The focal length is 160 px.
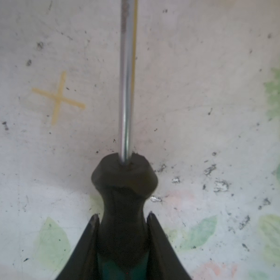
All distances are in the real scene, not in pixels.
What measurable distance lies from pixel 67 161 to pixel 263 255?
6.70 inches

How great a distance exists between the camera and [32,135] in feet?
0.317

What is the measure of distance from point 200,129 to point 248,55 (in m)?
0.048

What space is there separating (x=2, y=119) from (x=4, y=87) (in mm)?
19

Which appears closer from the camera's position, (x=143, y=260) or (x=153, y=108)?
(x=143, y=260)

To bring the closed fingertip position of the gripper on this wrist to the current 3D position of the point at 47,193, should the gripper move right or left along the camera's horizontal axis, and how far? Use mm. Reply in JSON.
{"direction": "left", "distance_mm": 57}

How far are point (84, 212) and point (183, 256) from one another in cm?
8.6

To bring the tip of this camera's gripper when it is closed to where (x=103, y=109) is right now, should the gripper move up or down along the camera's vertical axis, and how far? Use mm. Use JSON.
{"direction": "up", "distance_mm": 66}

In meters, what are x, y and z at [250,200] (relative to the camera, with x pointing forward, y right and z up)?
(0.125, 0.080, -0.041)

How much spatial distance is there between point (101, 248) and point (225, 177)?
9.2 centimetres

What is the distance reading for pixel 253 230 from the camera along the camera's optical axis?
133 mm

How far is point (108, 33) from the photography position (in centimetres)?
8.7

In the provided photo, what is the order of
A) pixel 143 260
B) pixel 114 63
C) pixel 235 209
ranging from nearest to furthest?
pixel 143 260
pixel 114 63
pixel 235 209

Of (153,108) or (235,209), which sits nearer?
(153,108)

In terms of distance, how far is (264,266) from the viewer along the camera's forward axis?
14.4 cm

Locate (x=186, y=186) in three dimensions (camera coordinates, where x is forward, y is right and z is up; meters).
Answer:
(0.117, 0.032, -0.031)

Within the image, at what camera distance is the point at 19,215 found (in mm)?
110

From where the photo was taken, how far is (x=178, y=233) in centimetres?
12.7

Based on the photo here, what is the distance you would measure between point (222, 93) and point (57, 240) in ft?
0.504

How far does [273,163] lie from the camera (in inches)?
4.70

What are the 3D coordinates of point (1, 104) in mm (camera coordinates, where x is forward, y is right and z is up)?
(90, -87, 21)

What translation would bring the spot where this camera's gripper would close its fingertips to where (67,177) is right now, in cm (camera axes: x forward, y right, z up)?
(1.1, -4.1, 2.4)

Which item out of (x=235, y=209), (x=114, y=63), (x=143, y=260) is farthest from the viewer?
(x=235, y=209)

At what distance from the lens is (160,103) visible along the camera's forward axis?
10.0 centimetres

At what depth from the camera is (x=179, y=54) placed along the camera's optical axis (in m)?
0.094

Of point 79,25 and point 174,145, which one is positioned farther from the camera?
point 174,145

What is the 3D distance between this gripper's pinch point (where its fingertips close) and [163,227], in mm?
43
